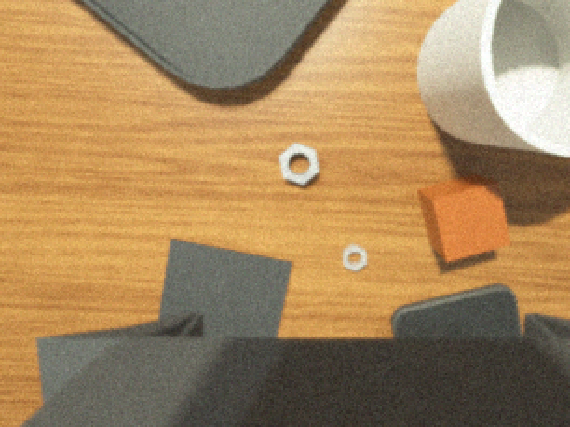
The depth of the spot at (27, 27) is 24.2 centimetres.
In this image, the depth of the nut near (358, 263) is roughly 25.3 centimetres.
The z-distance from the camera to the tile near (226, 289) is 26.3 centimetres.
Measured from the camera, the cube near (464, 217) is 21.5 centimetres away.
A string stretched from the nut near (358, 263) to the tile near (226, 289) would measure 7.9 centimetres.
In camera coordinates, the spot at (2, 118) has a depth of 25.2 centimetres.
